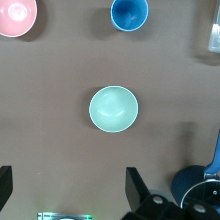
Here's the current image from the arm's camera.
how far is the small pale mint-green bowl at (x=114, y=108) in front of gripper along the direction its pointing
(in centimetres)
41.8
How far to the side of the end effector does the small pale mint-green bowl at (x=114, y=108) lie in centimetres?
10.6 right
